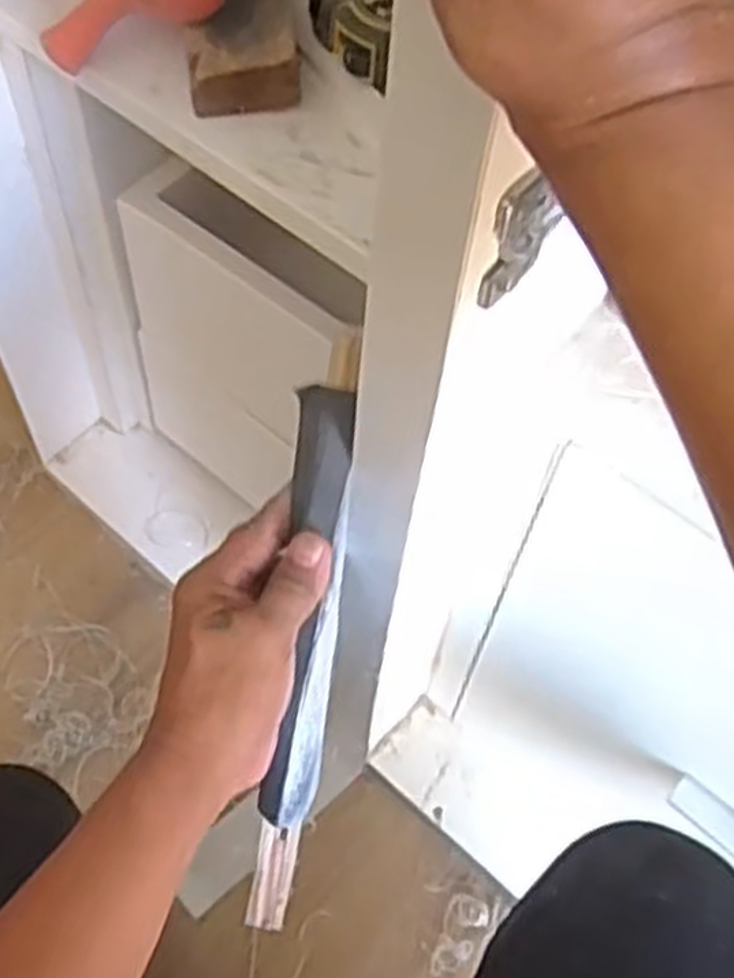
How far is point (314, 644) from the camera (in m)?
0.505
